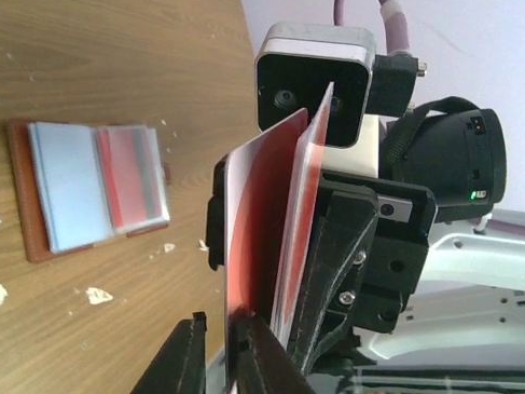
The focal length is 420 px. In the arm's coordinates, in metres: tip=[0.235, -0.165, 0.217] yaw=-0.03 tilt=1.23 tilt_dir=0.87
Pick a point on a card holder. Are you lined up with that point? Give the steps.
Card holder: pixel (94, 187)
Spot straight below the gripper: left of the image
Offset right in the image: about 0.140 m
Offset up in the image: about 0.129 m
Image right, in the arm's axes = (cos(yaw), sin(yaw)) = (cos(-0.03), sin(-0.03)) = (1.000, -0.030)
Image up, in the arm's axes = (-sin(yaw), cos(yaw)) = (0.030, 1.000)
Move = offset right * image right + offset up * image up = 0.140 * (1.000, -0.030) + 0.129 * (0.030, 1.000) = (0.144, 0.125) m
Goal = tip + move = (0.235, -0.165) + (0.144, 0.125) = (0.379, -0.040) m
Length of the move = sqrt(0.144^2 + 0.125^2) = 0.191 m
Lined up (within 0.02 m)? 0.191 >= 0.02, so no
